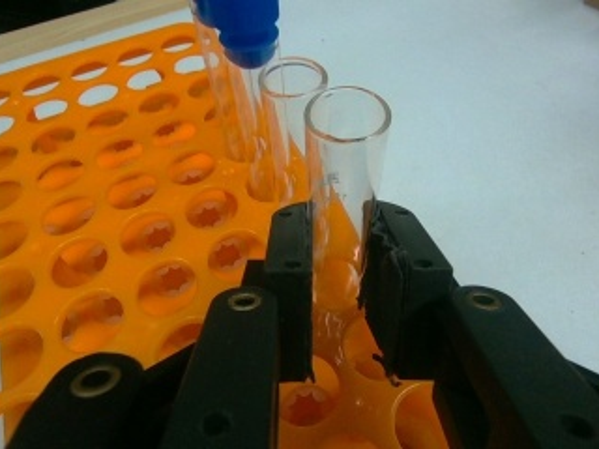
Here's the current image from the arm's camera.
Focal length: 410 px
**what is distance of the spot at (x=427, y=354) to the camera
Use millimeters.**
roughly 80 mm

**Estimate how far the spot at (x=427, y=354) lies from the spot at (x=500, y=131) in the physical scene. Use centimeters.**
roughly 18.6 cm

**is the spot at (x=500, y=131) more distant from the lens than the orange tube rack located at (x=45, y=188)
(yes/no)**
yes

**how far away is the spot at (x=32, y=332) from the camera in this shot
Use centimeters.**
roughly 11.7 cm

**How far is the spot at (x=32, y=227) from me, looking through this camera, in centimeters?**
roughly 13.9 cm

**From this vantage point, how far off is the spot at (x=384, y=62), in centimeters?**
roughly 27.2 cm

